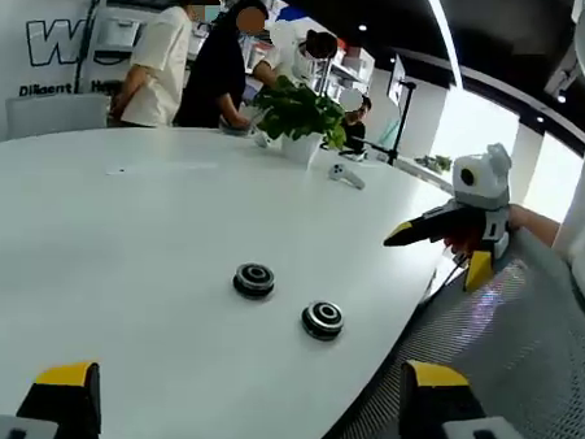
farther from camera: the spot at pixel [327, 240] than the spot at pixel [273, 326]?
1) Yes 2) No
1)
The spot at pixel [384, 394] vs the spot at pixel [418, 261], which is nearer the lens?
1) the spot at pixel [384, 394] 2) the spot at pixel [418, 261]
1)
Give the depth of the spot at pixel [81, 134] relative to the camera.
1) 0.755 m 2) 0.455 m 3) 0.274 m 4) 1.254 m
1)
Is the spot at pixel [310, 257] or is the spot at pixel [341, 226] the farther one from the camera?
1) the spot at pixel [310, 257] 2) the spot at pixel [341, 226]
2)
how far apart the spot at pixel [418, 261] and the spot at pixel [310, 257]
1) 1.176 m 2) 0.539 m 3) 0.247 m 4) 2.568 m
3)
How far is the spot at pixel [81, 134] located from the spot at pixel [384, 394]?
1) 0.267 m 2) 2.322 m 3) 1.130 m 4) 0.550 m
3)
